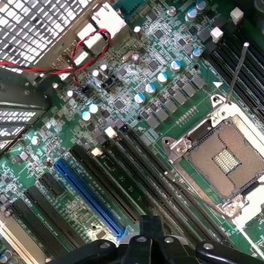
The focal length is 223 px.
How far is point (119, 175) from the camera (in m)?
0.202
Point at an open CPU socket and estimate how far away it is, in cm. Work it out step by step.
Location: (228, 158)
Endpoints: (207, 182), (262, 133)
Size in the image = √((262 − 207)² + (182 − 133)²) = 74 px
Real size ≈ 6.4 cm
Depth = focal length × real size ÷ size in the image = 223 × 6.4 ÷ 74 = 19.3 cm
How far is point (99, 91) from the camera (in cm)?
20.4
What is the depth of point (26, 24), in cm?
13.3
